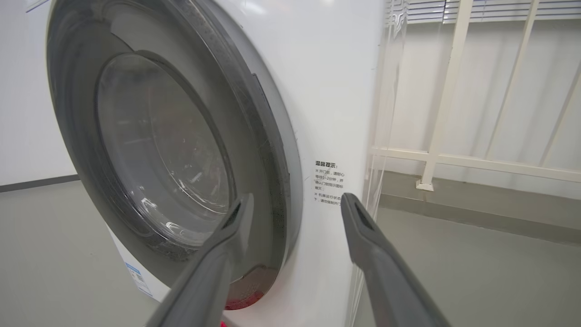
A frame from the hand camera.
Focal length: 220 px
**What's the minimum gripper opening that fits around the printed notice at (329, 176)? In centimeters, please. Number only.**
3.7

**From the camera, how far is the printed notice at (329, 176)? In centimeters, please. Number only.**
25.0

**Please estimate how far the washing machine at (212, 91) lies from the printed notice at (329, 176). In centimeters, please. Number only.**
15.4

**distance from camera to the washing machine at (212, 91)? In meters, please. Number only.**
0.229

